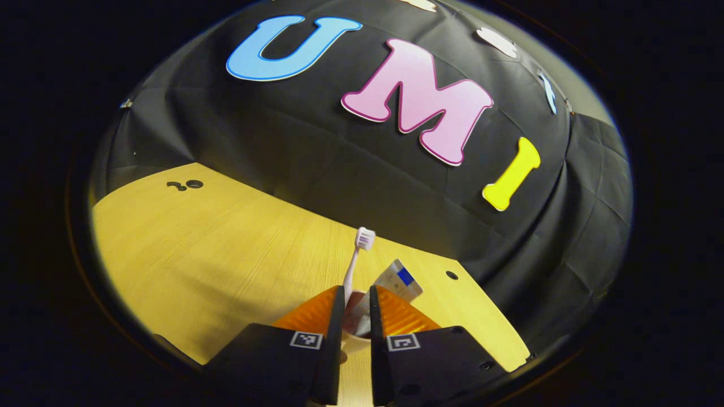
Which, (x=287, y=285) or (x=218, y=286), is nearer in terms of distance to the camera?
(x=218, y=286)

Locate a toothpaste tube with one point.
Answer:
(395,281)

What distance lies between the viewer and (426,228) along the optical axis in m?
0.538

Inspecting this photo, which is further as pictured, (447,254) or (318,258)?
(447,254)

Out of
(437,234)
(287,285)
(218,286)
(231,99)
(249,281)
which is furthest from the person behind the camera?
(437,234)

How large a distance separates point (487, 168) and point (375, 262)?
1.454ft

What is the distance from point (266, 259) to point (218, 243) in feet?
0.318

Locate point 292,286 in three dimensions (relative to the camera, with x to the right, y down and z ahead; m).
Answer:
(-0.109, 0.141, 0.248)

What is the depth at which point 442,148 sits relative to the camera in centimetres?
40.5

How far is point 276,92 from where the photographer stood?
0.311m

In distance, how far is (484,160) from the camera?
419 mm

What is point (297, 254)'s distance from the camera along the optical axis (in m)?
0.328

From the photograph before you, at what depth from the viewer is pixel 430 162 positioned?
428 mm

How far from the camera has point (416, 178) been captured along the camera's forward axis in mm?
452

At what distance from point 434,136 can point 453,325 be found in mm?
506

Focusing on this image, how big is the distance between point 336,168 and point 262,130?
0.228m

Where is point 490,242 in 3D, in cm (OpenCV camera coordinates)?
(52.5, 15.7, 59.1)

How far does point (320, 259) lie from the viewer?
346 mm

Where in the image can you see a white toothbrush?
(354, 260)

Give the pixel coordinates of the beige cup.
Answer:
[352,341]
